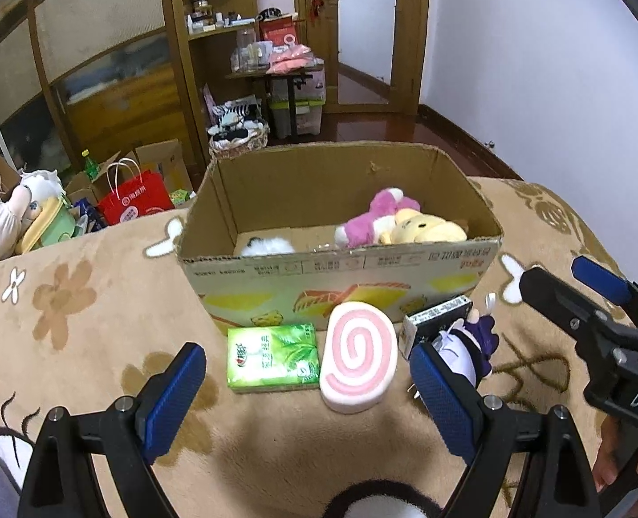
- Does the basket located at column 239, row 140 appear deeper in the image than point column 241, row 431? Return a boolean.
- True
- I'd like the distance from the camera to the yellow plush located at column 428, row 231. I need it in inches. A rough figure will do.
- 8 inches.
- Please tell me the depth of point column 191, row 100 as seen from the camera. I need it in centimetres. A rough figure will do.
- 94 centimetres.
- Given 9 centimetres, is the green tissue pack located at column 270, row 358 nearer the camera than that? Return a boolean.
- False
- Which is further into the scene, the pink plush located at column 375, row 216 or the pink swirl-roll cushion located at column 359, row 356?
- The pink plush.
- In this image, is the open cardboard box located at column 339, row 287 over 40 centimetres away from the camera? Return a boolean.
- False
